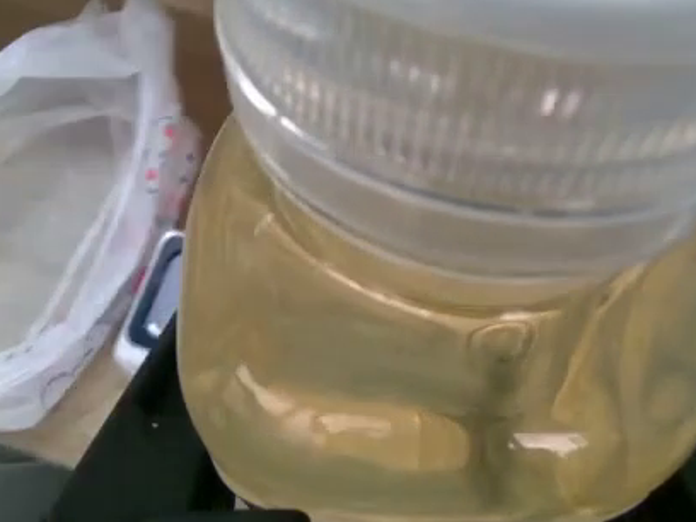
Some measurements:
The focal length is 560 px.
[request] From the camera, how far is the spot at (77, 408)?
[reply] Estimated at 0.439 metres.
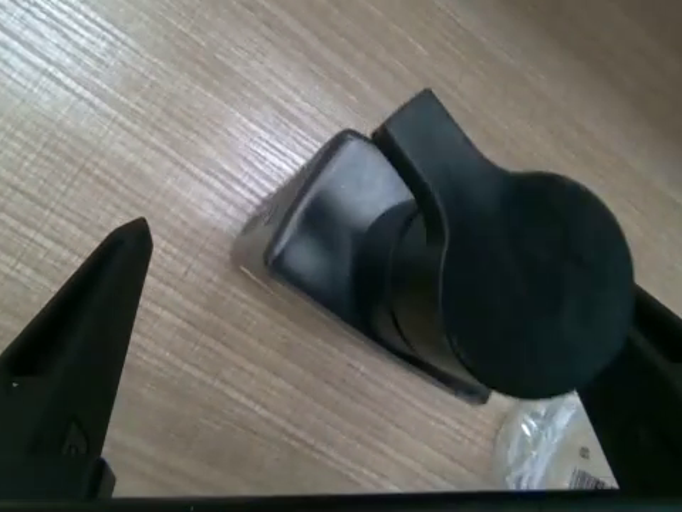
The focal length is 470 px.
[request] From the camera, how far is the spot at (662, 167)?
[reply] Estimated at 0.241 metres.
